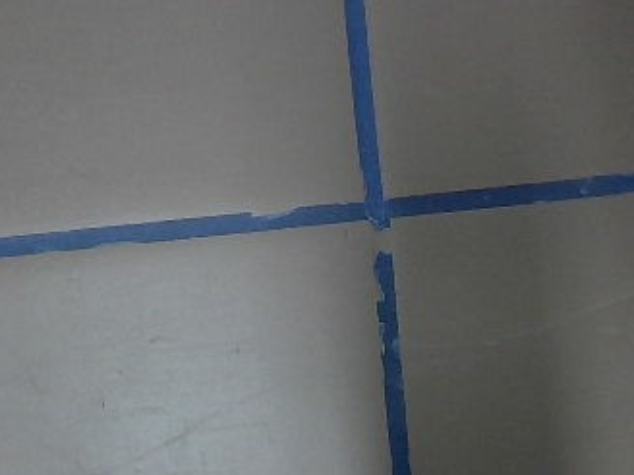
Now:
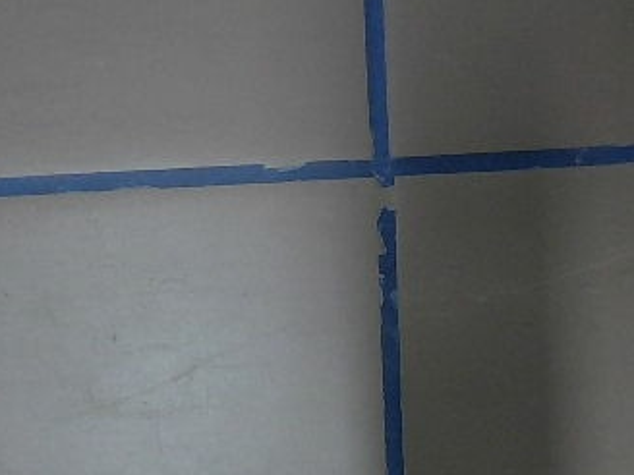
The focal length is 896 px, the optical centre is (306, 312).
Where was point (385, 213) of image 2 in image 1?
[381, 258]
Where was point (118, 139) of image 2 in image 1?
[97, 194]
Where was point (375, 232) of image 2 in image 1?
[372, 278]
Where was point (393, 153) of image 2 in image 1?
[386, 194]
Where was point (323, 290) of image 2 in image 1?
[320, 342]
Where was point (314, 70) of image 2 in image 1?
[298, 112]
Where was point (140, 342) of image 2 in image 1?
[128, 406]
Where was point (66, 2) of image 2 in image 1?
[37, 55]
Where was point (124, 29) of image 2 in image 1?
[98, 80]
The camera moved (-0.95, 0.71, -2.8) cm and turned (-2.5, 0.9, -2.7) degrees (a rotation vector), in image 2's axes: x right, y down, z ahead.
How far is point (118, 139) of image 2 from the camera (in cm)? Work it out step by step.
Match in image 1: (97, 194)
Lens distortion: small
Without the rotation = (97, 194) rotated by (2.5, -0.9, 2.7) degrees = (87, 143)
Disparity in x = 87 - 118 = -31 px
Pixels from centre = 87 - 306 = -219 px
Depth = (focal length * move right - pixels from centre * move ahead) / disparity = (896 * (-0.95) - (-219) * (-2.8)) / (-31) = (-851.2 - 613.2) / (-31) = -1464.4 / (-31) = 47.2 cm
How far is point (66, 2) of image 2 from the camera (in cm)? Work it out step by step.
Match in image 1: (37, 55)
Lens distortion: small
Without the rotation = (37, 55) rotated by (2.5, -0.9, 2.7) degrees = (31, -2)
Disparity in x = 31 - 66 = -35 px
Pixels from centre = 31 - 306 = -275 px
Depth = (focal length * move right - pixels from centre * move ahead) / disparity = (896 * (-0.95) - (-275) * (-2.8)) / (-35) = (-851.2 - 770) / (-35) = -1621.2 / (-35) = 46.3 cm
